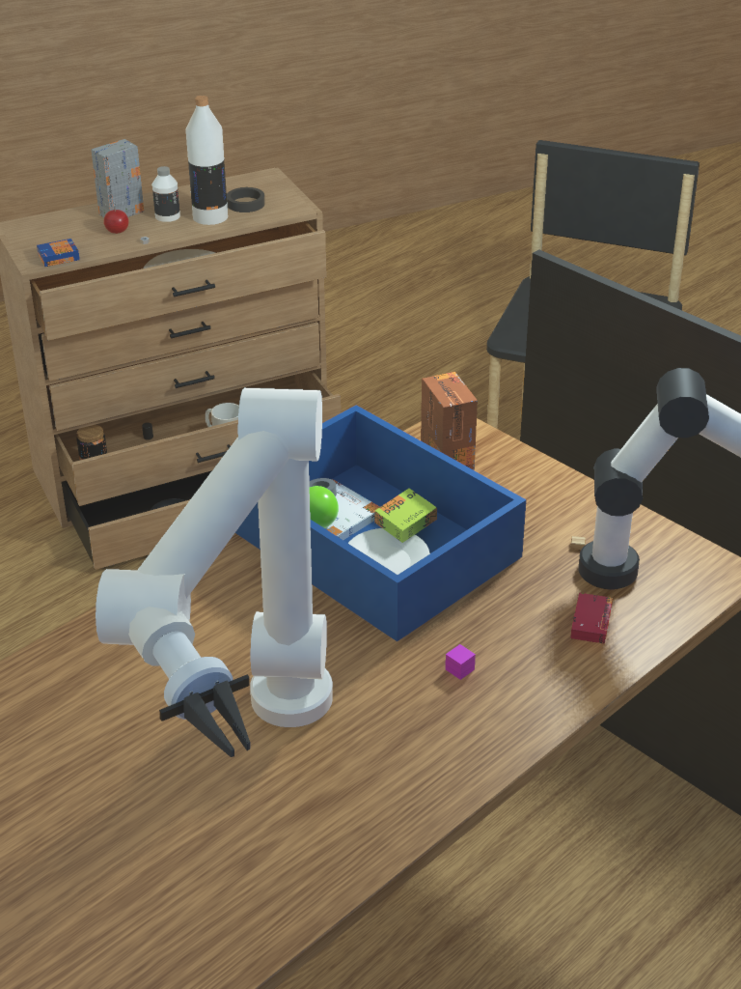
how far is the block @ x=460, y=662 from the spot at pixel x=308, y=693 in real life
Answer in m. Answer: 0.24 m
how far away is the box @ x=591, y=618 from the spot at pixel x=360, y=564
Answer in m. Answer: I'd say 0.38 m.
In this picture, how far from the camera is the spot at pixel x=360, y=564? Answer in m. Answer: 2.35 m, roughly.
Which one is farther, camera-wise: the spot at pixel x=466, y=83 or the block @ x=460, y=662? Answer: The spot at pixel x=466, y=83 lies farther out.
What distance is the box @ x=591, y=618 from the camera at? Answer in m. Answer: 2.38 m or so.
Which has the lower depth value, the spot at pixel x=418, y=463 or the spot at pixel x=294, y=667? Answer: Should be the spot at pixel x=294, y=667.
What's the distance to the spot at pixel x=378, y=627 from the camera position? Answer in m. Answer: It's roughly 2.39 m from the lens.
